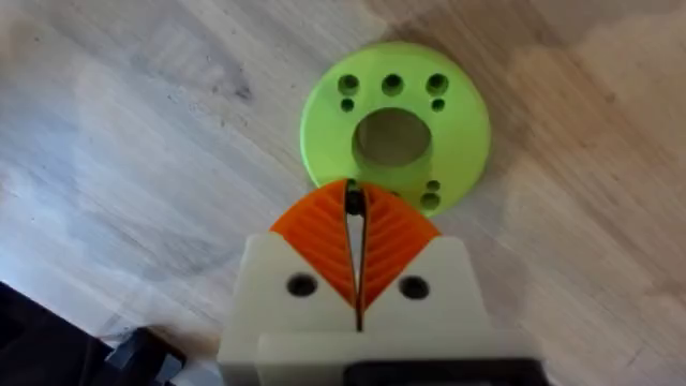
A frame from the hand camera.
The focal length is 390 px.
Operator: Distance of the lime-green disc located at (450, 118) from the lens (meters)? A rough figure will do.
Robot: 0.19 meters
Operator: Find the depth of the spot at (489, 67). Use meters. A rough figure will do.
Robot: 0.18 meters
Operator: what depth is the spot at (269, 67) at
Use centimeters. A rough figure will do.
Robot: 20 centimeters
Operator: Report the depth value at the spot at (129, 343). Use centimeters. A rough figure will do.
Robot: 28 centimeters
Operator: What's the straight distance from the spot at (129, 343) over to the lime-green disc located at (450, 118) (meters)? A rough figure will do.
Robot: 0.27 meters
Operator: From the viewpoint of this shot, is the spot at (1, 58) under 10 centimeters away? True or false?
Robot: false
